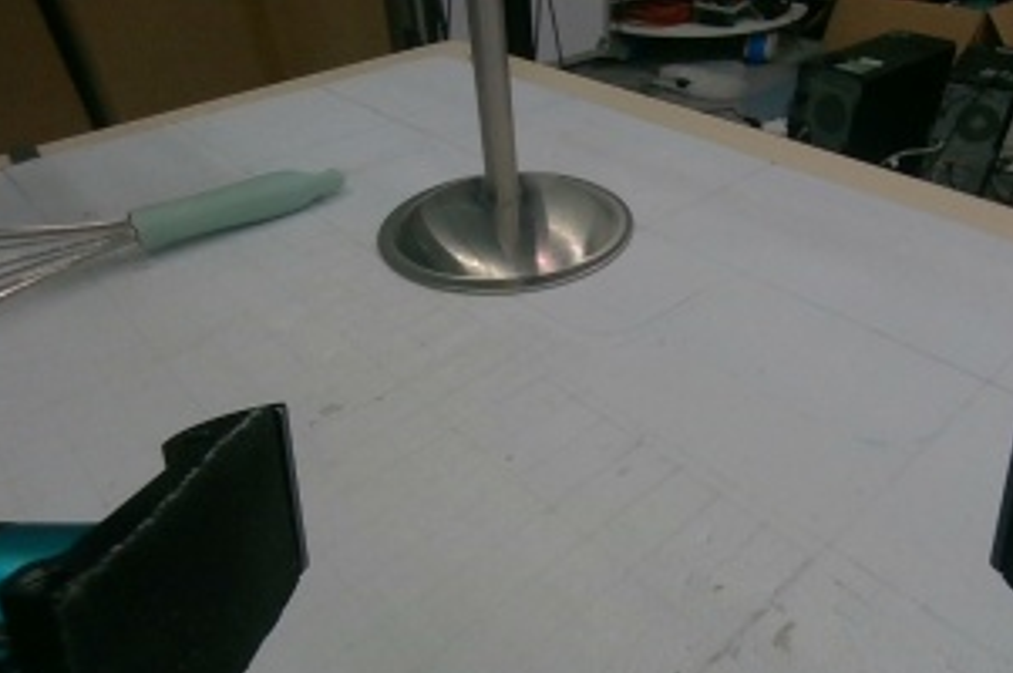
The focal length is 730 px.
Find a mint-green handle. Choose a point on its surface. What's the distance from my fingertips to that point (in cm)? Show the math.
Where the fingertips would meet: pixel (625, 442), depth ≈ 11.2 cm
Mint-green handle: pixel (267, 196), depth ≈ 44.7 cm
Ahead = object depth − fingertip depth = 44.7 − 11.2 = 33.5 cm
Right of the fingertips ≈ -19.3 cm
Down from the fingertips ≈ -13.1 cm
Straight-line distance = √(ahead² + right² + down²) = √(33.5² + (-19.3)² + (-13.1)²) = 40.8 cm
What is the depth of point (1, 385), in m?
0.333
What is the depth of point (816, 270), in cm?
38.6
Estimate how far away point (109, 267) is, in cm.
41.4
